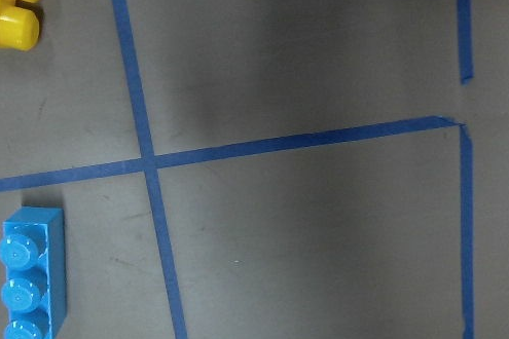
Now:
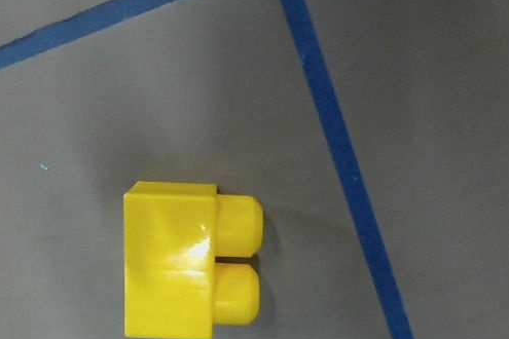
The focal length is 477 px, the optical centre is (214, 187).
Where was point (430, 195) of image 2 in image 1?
out of view
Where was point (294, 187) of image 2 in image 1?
out of view
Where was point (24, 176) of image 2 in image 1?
out of view
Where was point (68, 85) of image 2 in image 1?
out of view
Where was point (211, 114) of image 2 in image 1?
out of view
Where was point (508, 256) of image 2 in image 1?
[209, 48]
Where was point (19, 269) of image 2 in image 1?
out of view
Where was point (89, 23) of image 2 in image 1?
out of view
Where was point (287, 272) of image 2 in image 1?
[64, 32]
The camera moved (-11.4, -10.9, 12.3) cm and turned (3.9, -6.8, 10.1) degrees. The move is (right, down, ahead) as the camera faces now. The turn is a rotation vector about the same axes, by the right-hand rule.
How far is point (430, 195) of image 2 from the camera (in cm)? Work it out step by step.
Match in image 1: out of view, so can't triangulate
Depth by eye ≈ 21.5 cm
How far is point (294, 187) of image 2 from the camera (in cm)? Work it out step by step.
Match in image 1: out of view, so can't triangulate
Depth by eye ≈ 21.7 cm
